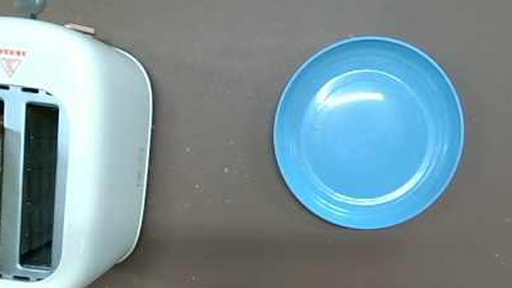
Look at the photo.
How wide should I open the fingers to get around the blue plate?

Somewhere near 7.8 inches.

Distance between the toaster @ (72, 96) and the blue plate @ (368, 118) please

It's about 11.7 inches.

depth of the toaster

It's 14.2 inches away.

